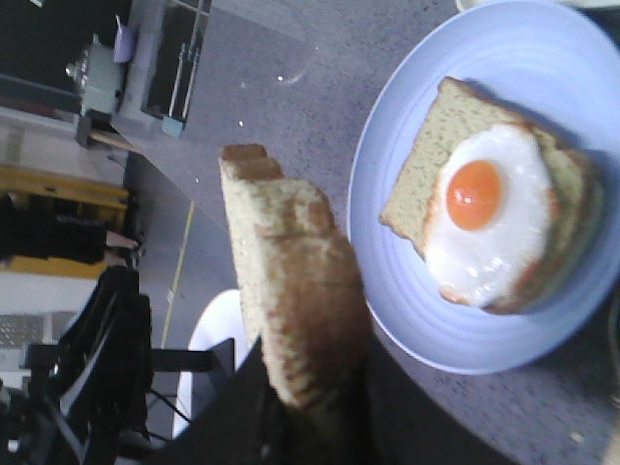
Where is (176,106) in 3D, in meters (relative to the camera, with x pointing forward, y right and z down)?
(1.075, -0.291, -0.275)

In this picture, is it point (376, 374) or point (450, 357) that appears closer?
point (376, 374)

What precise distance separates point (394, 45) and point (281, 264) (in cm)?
39.6

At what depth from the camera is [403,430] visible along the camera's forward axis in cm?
7.0

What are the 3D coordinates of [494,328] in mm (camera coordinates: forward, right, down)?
(295, 109, 56)

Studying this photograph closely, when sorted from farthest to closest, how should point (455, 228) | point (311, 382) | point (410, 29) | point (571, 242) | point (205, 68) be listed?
point (205, 68)
point (410, 29)
point (455, 228)
point (571, 242)
point (311, 382)

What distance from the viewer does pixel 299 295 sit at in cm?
7.6

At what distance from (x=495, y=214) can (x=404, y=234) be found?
8.2 cm

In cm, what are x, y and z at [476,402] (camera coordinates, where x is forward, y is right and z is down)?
(30.1, 10.0, 10.2)

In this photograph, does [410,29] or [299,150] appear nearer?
[410,29]

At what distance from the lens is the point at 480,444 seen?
0.220 ft

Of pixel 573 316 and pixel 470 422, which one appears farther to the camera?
pixel 470 422

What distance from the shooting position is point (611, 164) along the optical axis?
25.2 centimetres

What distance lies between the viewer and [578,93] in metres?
0.269

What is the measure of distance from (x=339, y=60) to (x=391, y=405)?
1.560 feet

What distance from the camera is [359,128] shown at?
45.4cm

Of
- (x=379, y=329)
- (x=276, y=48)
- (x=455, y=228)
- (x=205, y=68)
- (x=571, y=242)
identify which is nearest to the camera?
(x=571, y=242)

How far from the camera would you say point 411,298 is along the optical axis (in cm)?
35.0

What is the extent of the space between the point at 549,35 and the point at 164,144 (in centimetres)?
97.0

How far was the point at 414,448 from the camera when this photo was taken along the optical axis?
6.6 centimetres

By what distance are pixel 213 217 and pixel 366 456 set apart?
2.289ft

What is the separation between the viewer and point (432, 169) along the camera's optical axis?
1.071ft

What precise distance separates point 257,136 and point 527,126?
44.0 centimetres
